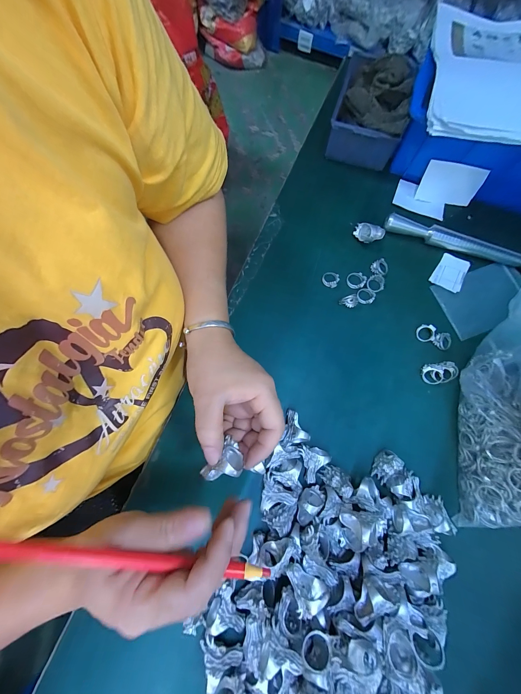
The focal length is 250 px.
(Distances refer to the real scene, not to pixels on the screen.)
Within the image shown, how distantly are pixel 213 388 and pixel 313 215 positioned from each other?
29.6 centimetres

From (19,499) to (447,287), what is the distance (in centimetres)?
46.5

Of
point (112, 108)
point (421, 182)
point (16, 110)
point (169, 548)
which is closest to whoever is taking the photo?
point (16, 110)

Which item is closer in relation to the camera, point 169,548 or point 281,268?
point 169,548

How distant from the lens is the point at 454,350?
314mm

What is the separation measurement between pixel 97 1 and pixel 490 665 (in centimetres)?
58.9

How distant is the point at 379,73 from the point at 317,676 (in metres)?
0.68

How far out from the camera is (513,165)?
0.30m

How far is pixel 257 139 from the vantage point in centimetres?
137.2

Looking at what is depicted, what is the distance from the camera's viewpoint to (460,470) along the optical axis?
28.0 centimetres

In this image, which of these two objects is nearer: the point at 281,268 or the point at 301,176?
the point at 281,268

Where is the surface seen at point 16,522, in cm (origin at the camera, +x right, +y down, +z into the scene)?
(-15.5, 11.1, 16.1)

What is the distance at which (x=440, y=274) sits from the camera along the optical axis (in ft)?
1.11

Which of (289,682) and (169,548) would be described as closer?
(169,548)

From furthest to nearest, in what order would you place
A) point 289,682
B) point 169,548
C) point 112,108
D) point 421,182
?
point 421,182
point 289,682
point 169,548
point 112,108

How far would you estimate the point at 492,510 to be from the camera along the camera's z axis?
0.25 m

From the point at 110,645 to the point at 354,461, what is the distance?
0.30m

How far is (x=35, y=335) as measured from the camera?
141mm

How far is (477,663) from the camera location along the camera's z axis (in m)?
0.27

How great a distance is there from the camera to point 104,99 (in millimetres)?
124

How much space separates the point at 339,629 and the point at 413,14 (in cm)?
205.3

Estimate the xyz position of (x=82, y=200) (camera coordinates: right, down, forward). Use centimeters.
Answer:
(-8.6, -7.1, 12.2)

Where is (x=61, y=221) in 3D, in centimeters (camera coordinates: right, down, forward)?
(-9.4, -5.9, 11.9)
